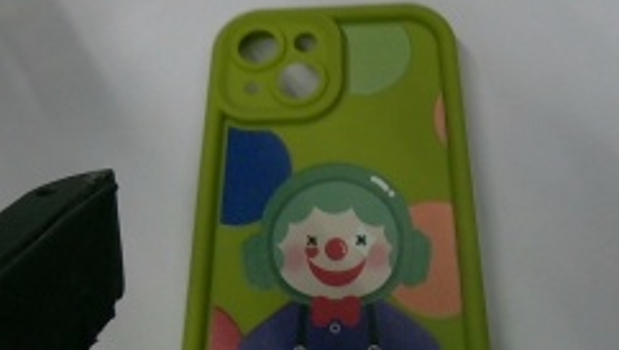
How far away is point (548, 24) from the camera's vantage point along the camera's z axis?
17.4cm

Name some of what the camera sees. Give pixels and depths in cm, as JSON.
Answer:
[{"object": "green phone case", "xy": [336, 238], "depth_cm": 14.7}]

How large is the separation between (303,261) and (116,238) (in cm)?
6.5

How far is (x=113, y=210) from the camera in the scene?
0.292ft

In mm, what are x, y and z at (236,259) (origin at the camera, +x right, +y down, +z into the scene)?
(-19, 22, 148)

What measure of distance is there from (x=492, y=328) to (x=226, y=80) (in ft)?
0.337

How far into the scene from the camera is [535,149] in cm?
16.0

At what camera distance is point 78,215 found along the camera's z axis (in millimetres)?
79

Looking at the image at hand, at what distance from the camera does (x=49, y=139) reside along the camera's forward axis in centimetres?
18.1

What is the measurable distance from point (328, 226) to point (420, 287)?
0.093 ft

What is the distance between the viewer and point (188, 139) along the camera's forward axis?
0.575 feet

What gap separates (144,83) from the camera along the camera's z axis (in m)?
0.185

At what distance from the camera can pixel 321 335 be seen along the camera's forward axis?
0.139 m

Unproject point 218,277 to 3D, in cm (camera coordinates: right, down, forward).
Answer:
(-2.4, 2.7, 14.7)

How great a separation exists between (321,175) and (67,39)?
0.354 ft

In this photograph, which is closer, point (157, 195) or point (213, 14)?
point (157, 195)

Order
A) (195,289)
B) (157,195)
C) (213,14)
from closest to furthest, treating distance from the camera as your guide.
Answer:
(195,289) < (157,195) < (213,14)

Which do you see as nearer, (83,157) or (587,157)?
(587,157)
